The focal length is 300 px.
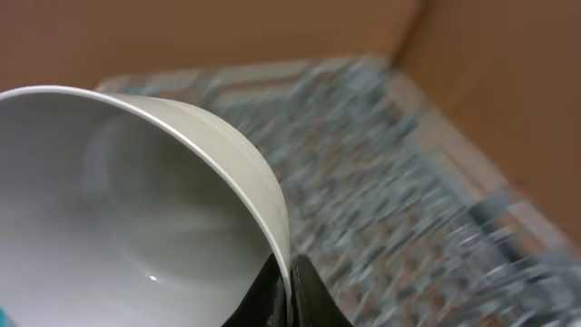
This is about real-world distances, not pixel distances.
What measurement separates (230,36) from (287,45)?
11.8 centimetres

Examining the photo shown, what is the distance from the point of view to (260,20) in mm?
509

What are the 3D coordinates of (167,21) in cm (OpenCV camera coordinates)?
(-18.4, -21.6, 44.7)

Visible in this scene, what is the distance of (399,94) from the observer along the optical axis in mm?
543

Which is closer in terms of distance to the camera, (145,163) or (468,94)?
(145,163)

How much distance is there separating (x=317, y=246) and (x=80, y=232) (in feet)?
0.915

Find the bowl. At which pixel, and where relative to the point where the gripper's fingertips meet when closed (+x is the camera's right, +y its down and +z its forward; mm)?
(119, 209), offset (-85, -11, 53)

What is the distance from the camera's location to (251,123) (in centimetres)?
46.8

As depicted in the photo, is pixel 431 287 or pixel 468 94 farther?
pixel 468 94

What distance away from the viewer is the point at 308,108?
0.499 meters

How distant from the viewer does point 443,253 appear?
39.9 cm

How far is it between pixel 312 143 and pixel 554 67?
0.429 metres

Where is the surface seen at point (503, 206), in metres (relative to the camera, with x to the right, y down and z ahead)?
(0.313, 0.064, 0.423)

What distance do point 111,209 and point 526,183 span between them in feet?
2.265

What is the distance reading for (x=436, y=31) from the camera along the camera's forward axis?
66.3cm

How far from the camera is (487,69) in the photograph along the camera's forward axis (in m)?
0.584

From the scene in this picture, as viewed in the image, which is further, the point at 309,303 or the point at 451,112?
the point at 451,112

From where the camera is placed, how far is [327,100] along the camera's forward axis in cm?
51.4
